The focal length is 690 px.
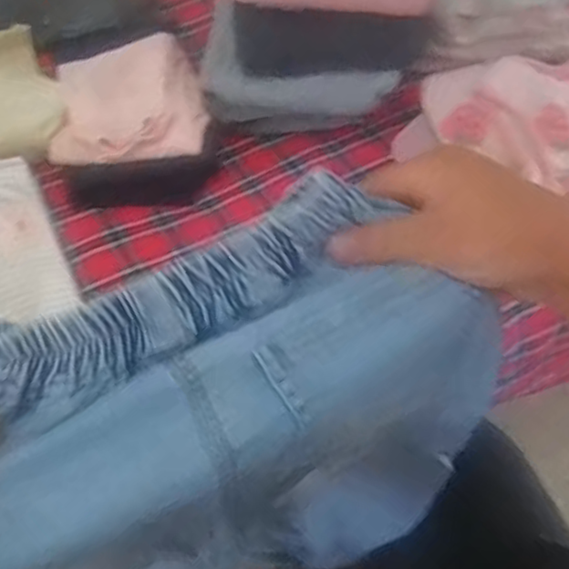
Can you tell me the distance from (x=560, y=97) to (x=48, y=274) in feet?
1.655

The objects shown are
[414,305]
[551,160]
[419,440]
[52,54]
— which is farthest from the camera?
[52,54]

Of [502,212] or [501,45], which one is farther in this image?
[501,45]

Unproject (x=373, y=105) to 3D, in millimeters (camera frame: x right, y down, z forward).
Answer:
(87, -178, 687)

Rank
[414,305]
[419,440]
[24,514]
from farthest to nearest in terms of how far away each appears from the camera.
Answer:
[419,440]
[414,305]
[24,514]

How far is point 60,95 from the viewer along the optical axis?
0.679 m

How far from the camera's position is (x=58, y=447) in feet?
0.951

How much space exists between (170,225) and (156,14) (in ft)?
1.016

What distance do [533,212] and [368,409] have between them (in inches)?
5.08

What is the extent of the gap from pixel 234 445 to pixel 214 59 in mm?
495

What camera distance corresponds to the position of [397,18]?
642mm

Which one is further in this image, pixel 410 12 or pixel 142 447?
pixel 410 12

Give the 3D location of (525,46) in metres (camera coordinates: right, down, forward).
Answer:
(0.271, -0.271, 0.801)

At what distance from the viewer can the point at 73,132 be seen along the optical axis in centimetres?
66.3

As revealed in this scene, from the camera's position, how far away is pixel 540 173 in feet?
2.001

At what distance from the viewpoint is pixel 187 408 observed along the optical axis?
12.09 inches

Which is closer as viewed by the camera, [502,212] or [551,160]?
[502,212]

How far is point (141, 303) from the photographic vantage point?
311 millimetres

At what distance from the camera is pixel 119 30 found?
0.793 metres

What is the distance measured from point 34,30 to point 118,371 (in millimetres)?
604

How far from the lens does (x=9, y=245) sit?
1.938 feet

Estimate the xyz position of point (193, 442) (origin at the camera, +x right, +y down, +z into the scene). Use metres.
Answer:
(-0.041, 0.070, 0.306)

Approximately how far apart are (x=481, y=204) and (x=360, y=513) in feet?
0.976
